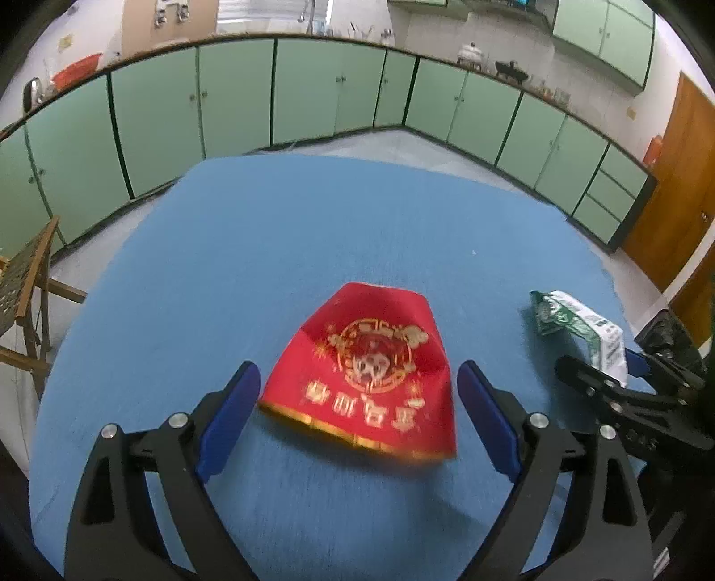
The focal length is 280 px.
- For this photo, is the surface at (x=275, y=469) or the surface at (x=560, y=386) closer to the camera?
- The surface at (x=275, y=469).
- depth check: the surface at (x=220, y=216) beyond the surface at (x=189, y=101)? (Y/N)
- N.
- Find how much deeper the surface at (x=527, y=125) is than the surface at (x=547, y=326) in this image.
- Around 128.6 cm.
- If I'm looking through this camera, how far away is the surface at (x=135, y=321)?
- Around 13.9 cm.
- Could you tell me how far apart the surface at (x=560, y=386) and the surface at (x=547, y=326) really are?
- Around 4.6 cm.
